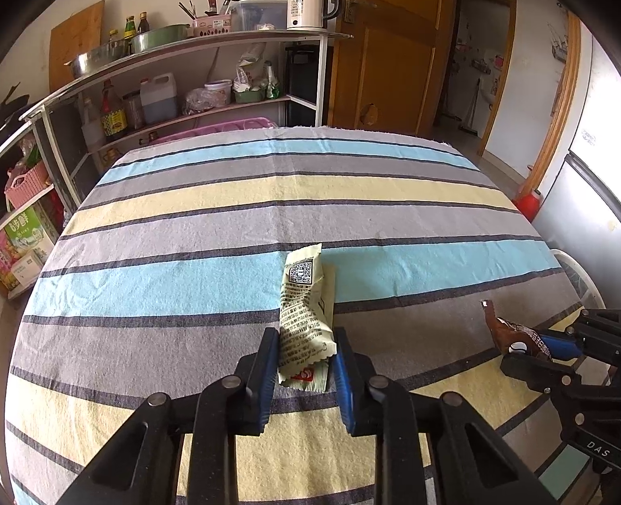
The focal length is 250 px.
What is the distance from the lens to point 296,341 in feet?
0.361

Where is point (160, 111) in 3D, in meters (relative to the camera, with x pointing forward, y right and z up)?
(0.778, -0.625, 0.613)

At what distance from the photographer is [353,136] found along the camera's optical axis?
1.097 feet

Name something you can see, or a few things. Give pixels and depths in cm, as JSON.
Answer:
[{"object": "worktop", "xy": [188, 230], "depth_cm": 17.8}, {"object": "pale wrapper", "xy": [305, 311], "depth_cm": 11.8}]

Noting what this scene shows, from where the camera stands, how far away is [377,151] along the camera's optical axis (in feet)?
0.994

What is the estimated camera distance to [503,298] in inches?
5.89

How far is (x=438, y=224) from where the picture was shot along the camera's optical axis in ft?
0.667

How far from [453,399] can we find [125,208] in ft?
0.951

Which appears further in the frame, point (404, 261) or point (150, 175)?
point (150, 175)

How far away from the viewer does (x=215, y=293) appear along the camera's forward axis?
14.1 centimetres

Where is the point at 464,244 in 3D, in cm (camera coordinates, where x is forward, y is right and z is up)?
(18.8, 13.6, 0.9)

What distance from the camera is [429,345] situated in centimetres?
12.5

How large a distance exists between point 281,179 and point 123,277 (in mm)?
166

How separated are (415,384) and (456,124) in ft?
11.285

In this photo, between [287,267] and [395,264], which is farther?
[395,264]

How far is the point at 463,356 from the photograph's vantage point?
0.391 feet

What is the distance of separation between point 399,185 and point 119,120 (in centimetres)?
110.4

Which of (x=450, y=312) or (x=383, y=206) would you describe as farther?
(x=383, y=206)
